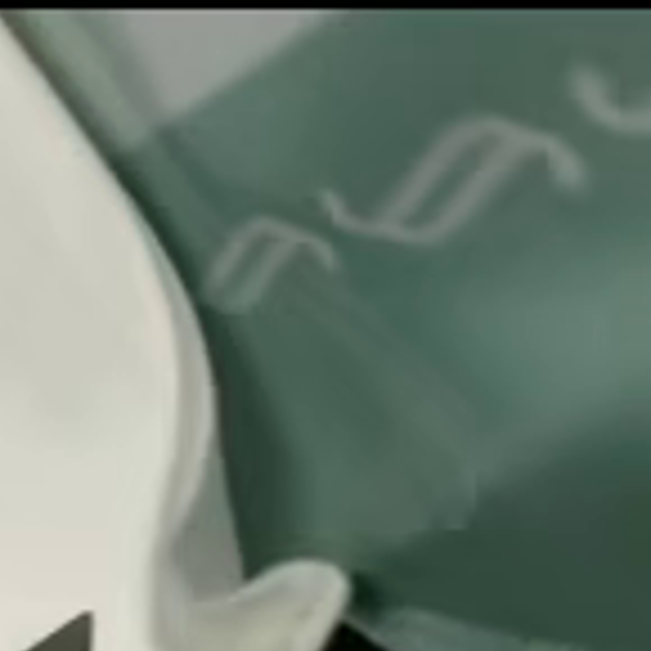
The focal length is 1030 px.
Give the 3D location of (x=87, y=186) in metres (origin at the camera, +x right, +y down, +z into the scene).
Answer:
(-0.040, -0.023, 0.172)

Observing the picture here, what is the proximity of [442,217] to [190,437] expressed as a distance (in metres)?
0.08

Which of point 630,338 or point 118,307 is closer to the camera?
point 630,338

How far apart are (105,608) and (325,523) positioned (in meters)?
0.08

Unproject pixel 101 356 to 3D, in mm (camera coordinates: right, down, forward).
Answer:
(-43, 6, 193)

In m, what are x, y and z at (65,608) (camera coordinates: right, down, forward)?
(-0.064, 0.069, 0.243)

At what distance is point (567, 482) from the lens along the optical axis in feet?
0.46

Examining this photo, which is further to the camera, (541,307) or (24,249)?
(24,249)

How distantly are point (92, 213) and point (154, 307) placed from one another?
0.02 meters

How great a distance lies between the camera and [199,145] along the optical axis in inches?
5.99

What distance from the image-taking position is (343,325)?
0.499 ft

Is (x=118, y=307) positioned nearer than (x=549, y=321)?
No

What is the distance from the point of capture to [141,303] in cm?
17.8

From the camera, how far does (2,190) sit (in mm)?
187

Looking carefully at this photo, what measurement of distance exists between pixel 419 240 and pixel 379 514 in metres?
0.06

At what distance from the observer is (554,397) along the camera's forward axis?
133mm

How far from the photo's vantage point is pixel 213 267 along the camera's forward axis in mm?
165

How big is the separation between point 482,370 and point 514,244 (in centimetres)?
2.1

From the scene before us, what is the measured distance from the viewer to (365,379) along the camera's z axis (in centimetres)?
15.5

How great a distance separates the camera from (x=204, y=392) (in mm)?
185
